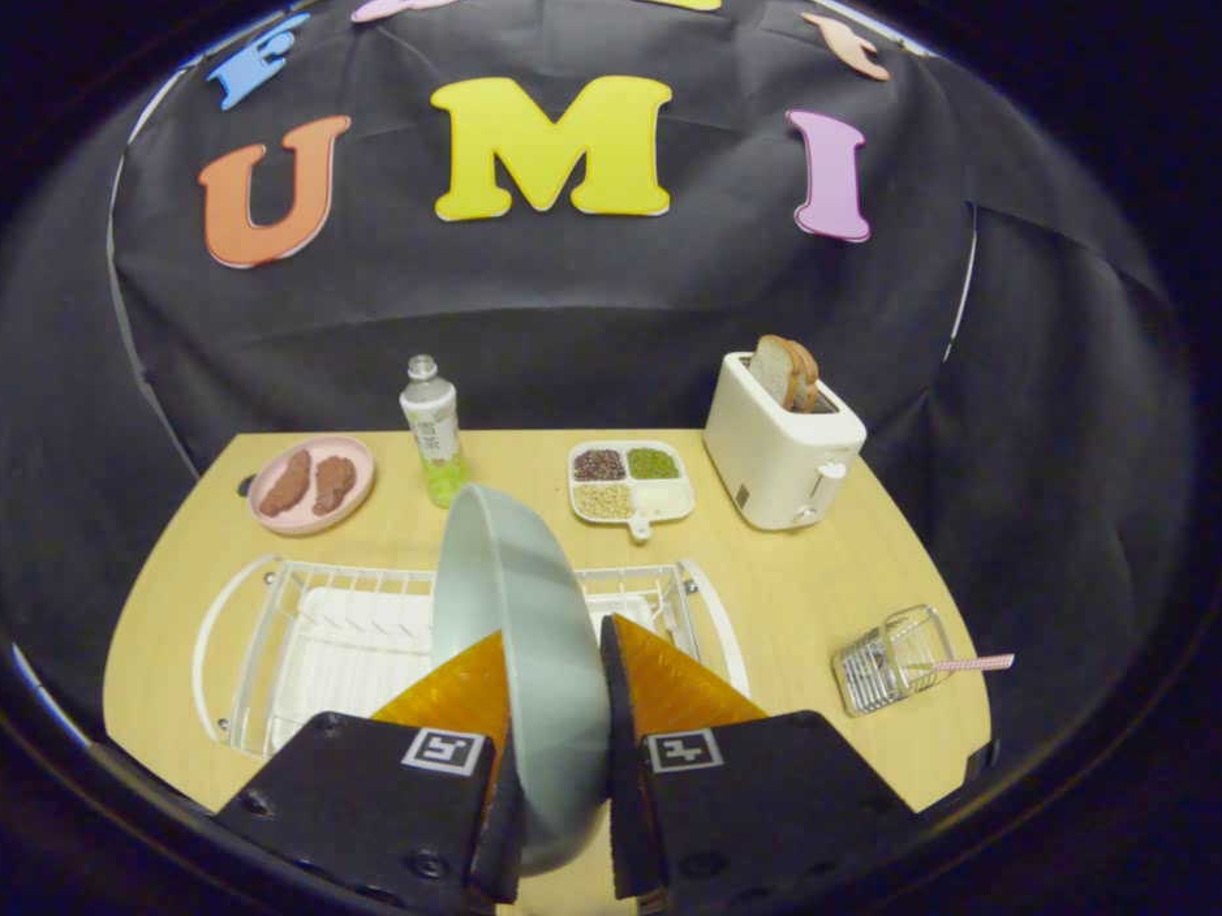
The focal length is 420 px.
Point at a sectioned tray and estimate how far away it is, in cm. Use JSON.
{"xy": [632, 481], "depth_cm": 57.4}
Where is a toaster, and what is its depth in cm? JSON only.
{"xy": [781, 447], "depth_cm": 43.4}
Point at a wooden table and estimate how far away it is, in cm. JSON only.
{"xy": [825, 590], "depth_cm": 42.2}
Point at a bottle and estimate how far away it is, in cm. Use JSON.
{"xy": [431, 428], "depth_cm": 46.9}
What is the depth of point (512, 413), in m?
0.76
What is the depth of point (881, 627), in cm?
28.3
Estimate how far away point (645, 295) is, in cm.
62.1
